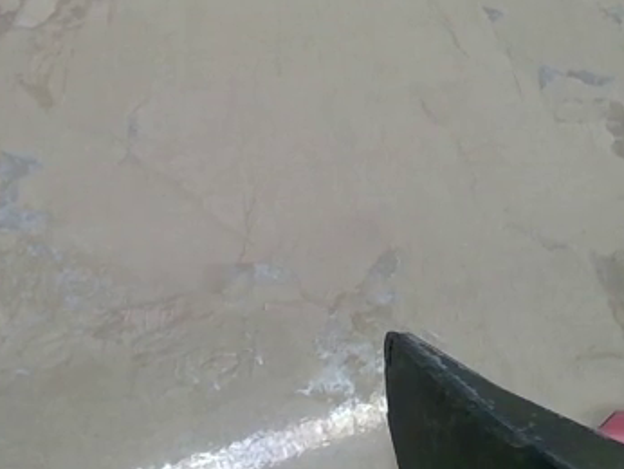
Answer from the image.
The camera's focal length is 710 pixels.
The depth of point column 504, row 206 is twenty inches.
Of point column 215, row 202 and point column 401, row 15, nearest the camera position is point column 215, row 202.
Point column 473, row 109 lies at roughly twenty-two inches from the camera.
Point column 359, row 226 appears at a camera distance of nineteen inches.
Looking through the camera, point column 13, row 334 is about fifteen inches away.
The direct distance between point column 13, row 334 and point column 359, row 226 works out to nine inches.
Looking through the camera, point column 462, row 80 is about twenty-two inches away.
